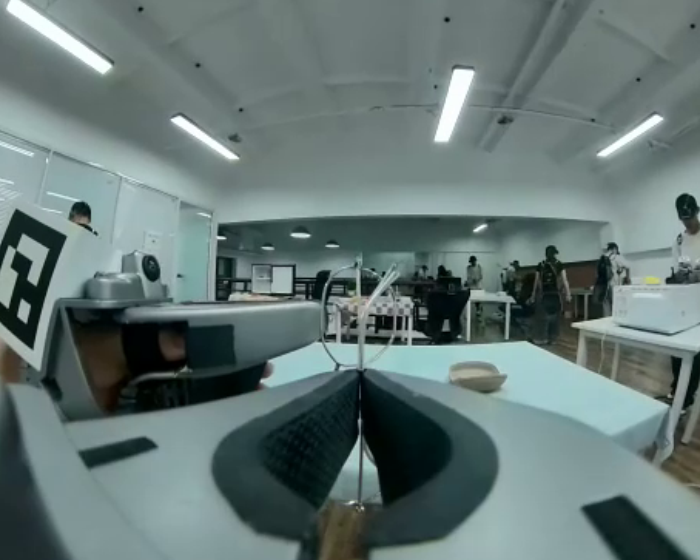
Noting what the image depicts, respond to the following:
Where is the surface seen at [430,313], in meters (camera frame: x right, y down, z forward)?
(0.926, 0.400, 2.581)

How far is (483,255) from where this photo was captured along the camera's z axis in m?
4.853

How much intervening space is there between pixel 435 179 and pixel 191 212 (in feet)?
14.482

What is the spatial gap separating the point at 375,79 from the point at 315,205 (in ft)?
7.284

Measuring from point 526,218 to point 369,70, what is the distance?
11.463 feet

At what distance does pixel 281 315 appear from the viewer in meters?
0.119

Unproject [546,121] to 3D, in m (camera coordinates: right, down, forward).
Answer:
(2.984, -2.358, 2.365)

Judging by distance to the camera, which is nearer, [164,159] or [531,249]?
[164,159]

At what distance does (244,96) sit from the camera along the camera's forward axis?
261.5cm

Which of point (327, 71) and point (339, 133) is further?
point (339, 133)

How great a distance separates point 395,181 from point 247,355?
4055 millimetres

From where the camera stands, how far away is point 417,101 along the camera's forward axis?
2650mm

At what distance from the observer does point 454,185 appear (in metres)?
3.540

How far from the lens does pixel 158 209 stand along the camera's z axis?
2.917 metres

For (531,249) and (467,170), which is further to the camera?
(531,249)

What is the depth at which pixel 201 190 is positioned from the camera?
3.741m

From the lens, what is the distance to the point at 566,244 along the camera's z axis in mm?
3975
